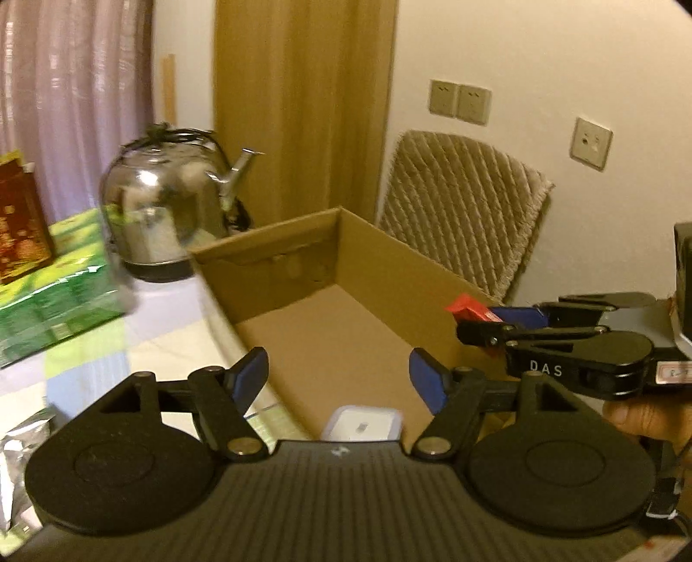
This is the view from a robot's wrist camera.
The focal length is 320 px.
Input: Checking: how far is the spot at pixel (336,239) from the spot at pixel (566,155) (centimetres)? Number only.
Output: 51.4
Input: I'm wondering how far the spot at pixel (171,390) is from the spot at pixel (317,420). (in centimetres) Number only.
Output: 25.5
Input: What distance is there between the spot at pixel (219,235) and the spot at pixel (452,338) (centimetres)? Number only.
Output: 40.3
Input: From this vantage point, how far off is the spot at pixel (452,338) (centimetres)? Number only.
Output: 33.9
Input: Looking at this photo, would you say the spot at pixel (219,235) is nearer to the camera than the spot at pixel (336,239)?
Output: No.
